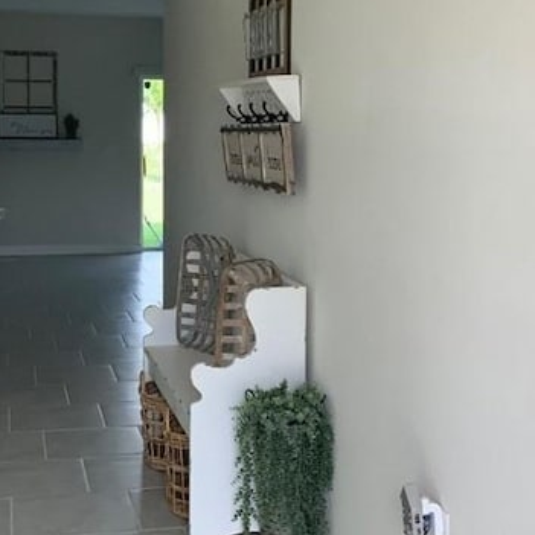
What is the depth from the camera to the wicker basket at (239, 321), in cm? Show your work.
Edge pixels: (242, 256), (227, 365)
Real size across the line of sight ≈ 37.3 cm
Apparent size = sqrt((242 - 227)^2 + (365 - 256)^2) = 110 px
Focal length ≈ 1040 px
Distance = focal length * real size / apparent size = 1040 * 37.3 / 110 = 352.7 cm
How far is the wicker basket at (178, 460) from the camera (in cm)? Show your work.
Edge pixels: (177, 420), (176, 515)
Real size across the line of sight ≈ 33.5 cm
Apparent size = sqrt((177 - 176)^2 + (515 - 420)^2) = 95 px
Distance = focal length * real size / apparent size = 1040 * 33.5 / 95 = 366.7 cm
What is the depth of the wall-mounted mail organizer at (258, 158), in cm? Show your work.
Edge pixels: (222, 158), (295, 158)
Real size across the line of sight ≈ 26.5 cm
Apparent size = 295 - 222 = 73 px
Distance = focal length * real size / apparent size = 1040 * 26.5 / 73 = 377.5 cm
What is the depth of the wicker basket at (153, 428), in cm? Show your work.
Edge pixels: (146, 372), (151, 468)
Real size across the line of sight ≈ 38.2 cm
Apparent size = sqrt((151 - 146)^2 + (468 - 372)^2) = 96 px
Distance = focal length * real size / apparent size = 1040 * 38.2 / 96 = 413.8 cm
